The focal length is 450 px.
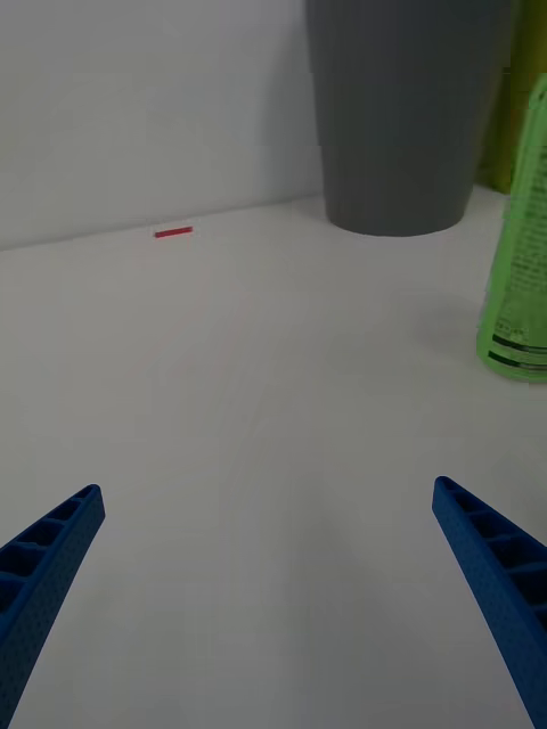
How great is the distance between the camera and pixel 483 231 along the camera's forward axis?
1.495 ft

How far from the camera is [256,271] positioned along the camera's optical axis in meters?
0.438

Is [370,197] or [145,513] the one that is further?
[370,197]

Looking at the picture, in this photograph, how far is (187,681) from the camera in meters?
0.174

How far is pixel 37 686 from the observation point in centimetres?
17.8

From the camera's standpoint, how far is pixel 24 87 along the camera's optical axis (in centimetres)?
46.0

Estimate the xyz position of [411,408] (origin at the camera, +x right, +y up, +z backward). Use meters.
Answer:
(0.086, -0.025, -0.274)

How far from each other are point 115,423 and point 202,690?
0.168 metres

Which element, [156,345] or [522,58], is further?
[522,58]

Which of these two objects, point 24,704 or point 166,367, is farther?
point 166,367

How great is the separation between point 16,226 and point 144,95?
219 millimetres

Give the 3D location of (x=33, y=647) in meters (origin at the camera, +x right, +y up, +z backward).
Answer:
(-0.051, -0.060, -0.094)

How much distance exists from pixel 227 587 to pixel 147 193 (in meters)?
0.483

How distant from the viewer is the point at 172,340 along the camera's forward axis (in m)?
0.361

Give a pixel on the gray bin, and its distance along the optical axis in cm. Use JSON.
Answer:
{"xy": [402, 114], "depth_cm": 39.2}

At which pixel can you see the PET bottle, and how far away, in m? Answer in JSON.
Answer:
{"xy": [517, 262], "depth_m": 0.240}

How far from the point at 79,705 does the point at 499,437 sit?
9.21 inches

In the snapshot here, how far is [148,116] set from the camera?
0.498m

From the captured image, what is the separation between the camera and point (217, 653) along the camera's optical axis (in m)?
0.181
